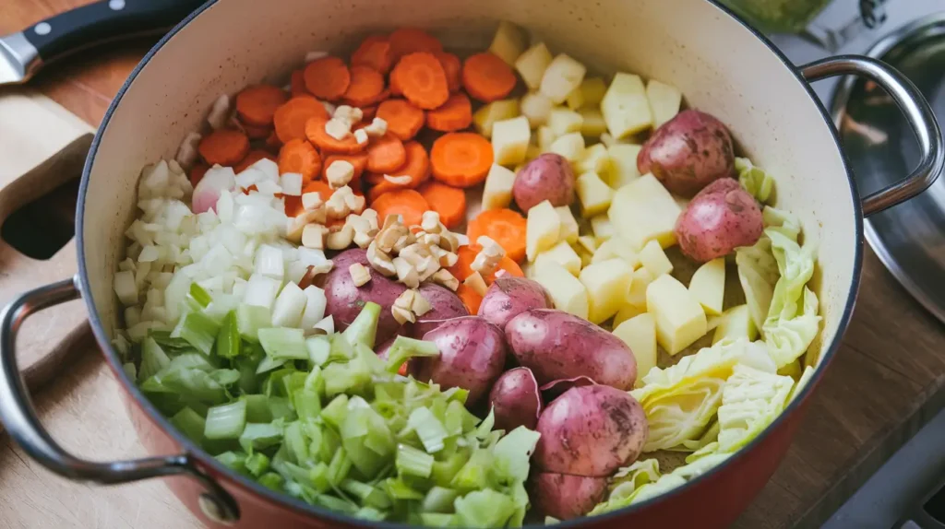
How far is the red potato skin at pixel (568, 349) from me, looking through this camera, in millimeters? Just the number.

370

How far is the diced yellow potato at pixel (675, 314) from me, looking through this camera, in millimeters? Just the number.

403

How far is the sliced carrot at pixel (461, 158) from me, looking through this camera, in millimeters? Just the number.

459

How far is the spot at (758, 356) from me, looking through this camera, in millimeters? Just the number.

382

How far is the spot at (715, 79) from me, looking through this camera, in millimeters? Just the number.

444

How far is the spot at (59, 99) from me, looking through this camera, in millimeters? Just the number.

461

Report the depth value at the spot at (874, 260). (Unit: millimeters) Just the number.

429

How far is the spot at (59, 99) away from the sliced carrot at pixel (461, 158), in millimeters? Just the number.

161

